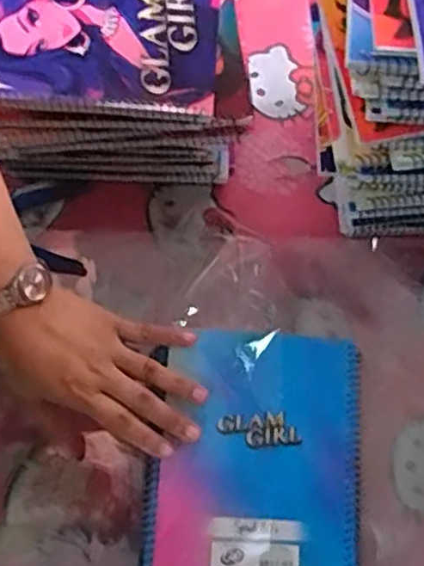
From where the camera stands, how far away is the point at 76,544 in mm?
523

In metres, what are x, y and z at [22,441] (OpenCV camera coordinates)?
(-0.158, 0.133, 0.553)

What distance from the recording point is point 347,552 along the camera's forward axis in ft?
1.535

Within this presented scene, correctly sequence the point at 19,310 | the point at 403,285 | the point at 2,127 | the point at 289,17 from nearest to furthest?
the point at 19,310 → the point at 2,127 → the point at 403,285 → the point at 289,17

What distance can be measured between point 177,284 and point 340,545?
26.4 cm

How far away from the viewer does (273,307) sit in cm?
60.2

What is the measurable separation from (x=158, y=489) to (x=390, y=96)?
31.7cm

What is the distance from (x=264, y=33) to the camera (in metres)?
0.679

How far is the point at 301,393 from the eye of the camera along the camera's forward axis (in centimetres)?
50.5

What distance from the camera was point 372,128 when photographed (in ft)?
1.510

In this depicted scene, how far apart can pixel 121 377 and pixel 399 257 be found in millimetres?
284

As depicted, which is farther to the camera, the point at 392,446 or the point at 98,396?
the point at 392,446

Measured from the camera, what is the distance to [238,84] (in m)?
0.556

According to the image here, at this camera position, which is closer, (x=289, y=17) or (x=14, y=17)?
(x=14, y=17)

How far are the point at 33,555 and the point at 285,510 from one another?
207 mm

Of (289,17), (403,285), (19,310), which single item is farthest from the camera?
(289,17)

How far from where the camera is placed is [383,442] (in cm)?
56.3

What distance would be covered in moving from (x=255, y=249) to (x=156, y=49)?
0.624 feet

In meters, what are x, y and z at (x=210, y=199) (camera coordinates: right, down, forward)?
(-0.001, -0.077, 0.624)

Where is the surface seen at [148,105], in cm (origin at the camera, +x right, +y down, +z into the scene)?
(-4.7, -13.1, 50.6)

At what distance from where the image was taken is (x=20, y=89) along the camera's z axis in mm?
513

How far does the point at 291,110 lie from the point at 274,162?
5.9cm
